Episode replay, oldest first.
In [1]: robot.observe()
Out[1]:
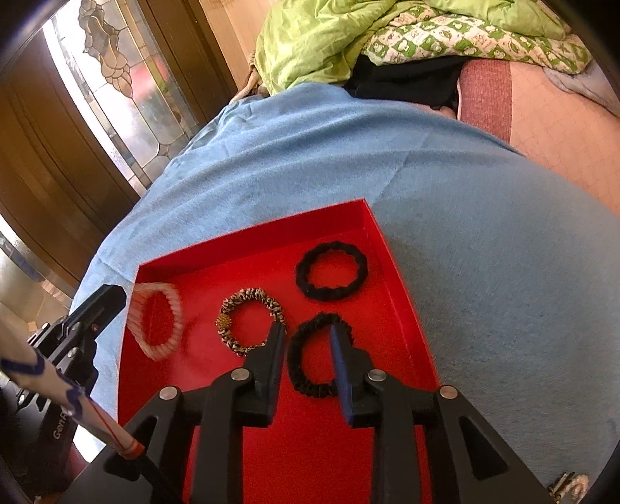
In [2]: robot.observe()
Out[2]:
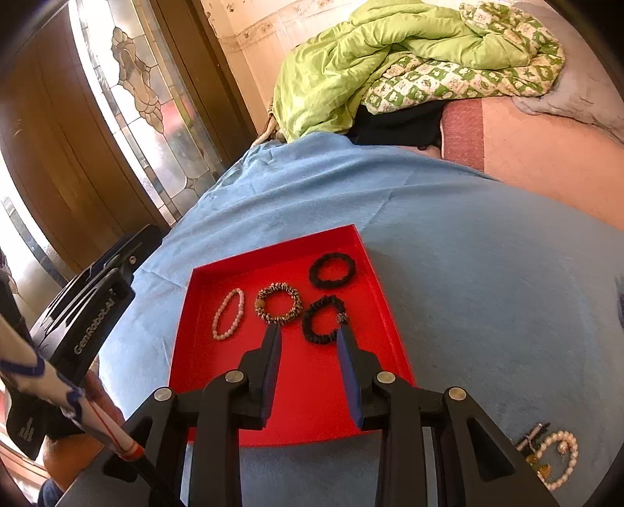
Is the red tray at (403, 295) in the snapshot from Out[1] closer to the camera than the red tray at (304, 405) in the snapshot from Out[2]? Yes.
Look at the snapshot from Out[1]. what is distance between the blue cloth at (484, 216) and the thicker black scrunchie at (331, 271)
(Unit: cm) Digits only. 17.6
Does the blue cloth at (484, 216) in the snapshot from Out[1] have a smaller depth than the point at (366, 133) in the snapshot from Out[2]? Yes.
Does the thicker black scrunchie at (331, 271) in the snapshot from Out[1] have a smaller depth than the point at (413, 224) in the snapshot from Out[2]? Yes.
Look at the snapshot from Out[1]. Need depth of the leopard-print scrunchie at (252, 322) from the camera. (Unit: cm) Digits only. 18.5
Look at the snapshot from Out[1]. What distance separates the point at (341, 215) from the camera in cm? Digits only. 20.1
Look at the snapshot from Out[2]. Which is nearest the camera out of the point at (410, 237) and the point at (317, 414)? point at (317, 414)
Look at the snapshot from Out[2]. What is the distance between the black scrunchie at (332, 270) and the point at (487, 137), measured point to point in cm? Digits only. 44.0
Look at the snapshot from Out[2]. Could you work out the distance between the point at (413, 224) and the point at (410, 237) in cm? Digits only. 3.0
